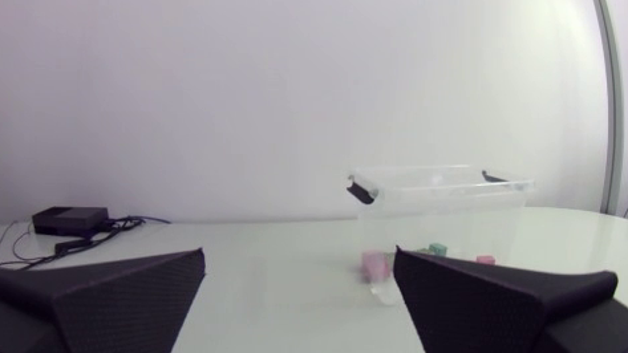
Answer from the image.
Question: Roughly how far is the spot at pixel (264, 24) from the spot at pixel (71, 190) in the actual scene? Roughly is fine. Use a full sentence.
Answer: distance from the spot at pixel (264, 24) to the spot at pixel (71, 190) is roughly 0.79m

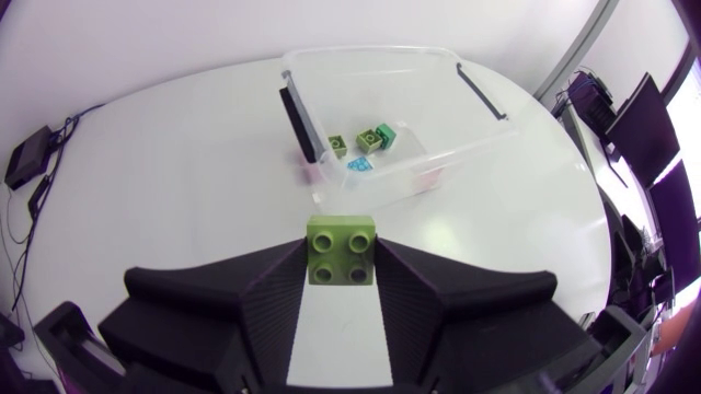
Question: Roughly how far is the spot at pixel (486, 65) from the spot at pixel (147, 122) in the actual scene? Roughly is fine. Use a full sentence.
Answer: distance from the spot at pixel (486, 65) to the spot at pixel (147, 122) is roughly 1.15m

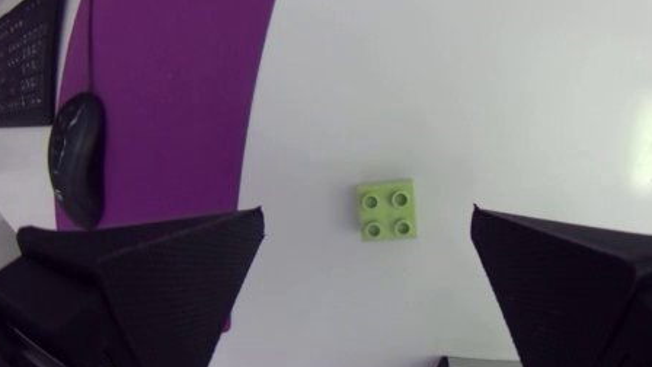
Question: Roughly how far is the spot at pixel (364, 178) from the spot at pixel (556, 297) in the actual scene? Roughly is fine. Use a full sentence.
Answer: distance from the spot at pixel (364, 178) to the spot at pixel (556, 297) is roughly 0.15m

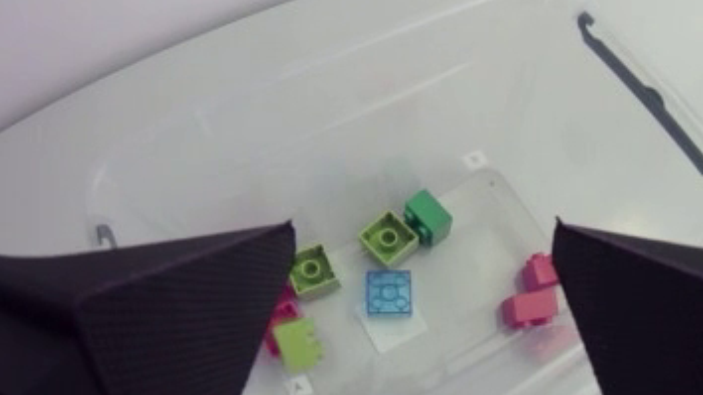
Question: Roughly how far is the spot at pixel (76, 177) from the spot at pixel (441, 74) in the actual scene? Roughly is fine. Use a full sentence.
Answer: distance from the spot at pixel (76, 177) to the spot at pixel (441, 74) is roughly 0.38m

